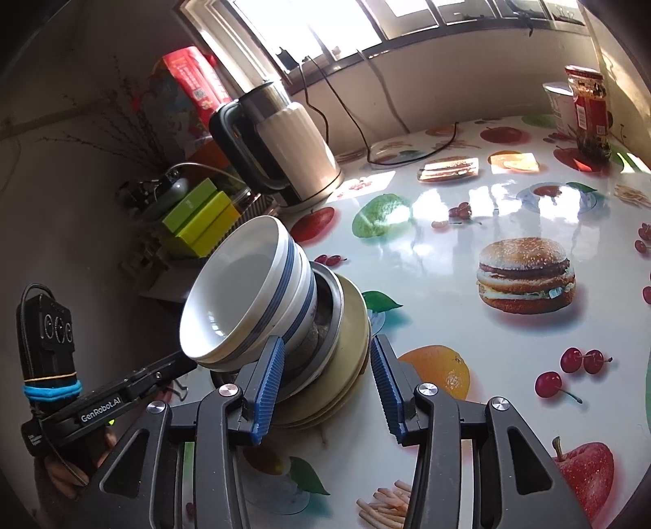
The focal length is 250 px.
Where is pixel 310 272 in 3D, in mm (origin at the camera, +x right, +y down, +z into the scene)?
(-9, -2, 157)

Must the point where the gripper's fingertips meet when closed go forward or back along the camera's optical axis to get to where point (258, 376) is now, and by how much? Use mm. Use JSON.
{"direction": "back", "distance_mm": 42}

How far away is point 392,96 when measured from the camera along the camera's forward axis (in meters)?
0.450

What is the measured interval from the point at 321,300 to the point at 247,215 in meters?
0.418

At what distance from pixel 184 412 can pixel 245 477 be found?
0.164 meters

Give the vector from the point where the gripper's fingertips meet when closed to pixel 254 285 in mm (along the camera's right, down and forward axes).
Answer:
(-55, -30, 56)

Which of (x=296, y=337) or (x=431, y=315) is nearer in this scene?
(x=296, y=337)

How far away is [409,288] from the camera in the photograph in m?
0.217

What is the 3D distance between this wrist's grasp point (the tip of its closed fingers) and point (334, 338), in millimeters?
20

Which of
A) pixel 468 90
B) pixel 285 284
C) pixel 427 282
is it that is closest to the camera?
pixel 285 284

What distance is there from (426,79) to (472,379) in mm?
567

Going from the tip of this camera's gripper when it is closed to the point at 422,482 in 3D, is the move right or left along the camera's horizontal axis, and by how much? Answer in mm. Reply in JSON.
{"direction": "right", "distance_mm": 22}

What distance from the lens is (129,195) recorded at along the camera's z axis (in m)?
0.783

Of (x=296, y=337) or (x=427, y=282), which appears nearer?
(x=296, y=337)

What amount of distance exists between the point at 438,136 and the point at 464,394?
0.464m

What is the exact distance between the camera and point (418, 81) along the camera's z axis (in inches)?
15.56

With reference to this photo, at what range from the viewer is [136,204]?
485mm

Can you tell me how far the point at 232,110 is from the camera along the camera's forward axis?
300 millimetres

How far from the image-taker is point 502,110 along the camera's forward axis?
0.348 m

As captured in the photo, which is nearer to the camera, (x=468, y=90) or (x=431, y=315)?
(x=431, y=315)

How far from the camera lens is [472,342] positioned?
15.4 cm

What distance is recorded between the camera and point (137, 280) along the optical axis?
816 mm

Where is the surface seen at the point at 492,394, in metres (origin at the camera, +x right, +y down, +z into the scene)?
(0.109, 0.076, 0.123)

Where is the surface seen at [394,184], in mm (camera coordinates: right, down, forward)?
(103, -137, 347)

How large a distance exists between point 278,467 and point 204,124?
701 millimetres

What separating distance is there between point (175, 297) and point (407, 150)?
24.08 inches

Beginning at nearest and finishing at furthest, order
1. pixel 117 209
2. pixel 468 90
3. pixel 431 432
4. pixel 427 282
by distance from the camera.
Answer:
pixel 431 432, pixel 427 282, pixel 468 90, pixel 117 209
